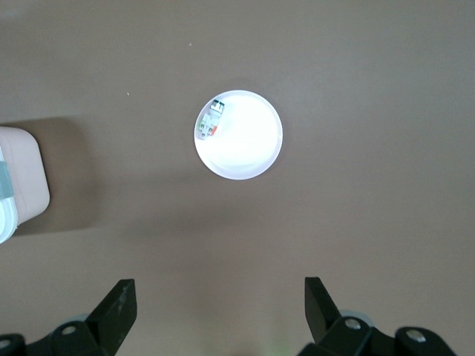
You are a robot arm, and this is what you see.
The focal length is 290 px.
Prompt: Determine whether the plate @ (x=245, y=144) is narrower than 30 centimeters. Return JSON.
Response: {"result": true}

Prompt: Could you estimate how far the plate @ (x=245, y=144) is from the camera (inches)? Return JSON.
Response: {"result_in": 24.2}

